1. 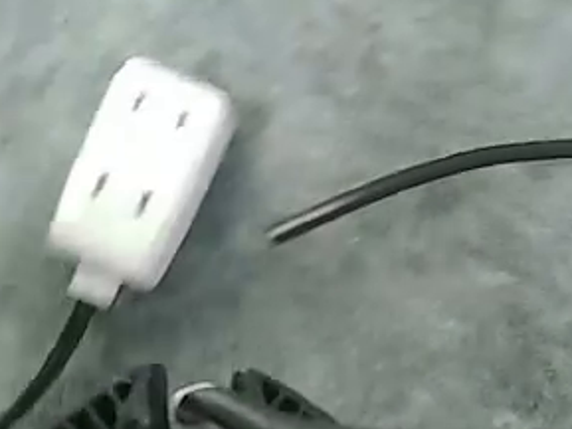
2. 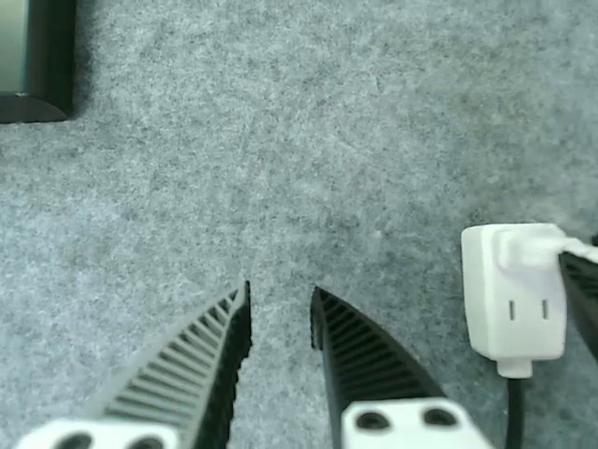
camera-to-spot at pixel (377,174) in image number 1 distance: 254 mm
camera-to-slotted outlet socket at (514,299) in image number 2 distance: 136 mm
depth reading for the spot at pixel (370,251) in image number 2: 156 mm
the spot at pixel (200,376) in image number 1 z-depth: 239 mm
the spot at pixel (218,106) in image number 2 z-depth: 161 mm
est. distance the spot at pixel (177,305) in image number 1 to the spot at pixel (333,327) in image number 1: 43 mm
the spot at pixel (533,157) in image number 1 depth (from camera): 252 mm
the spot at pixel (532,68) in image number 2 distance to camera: 162 mm
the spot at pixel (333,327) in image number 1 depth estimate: 242 mm
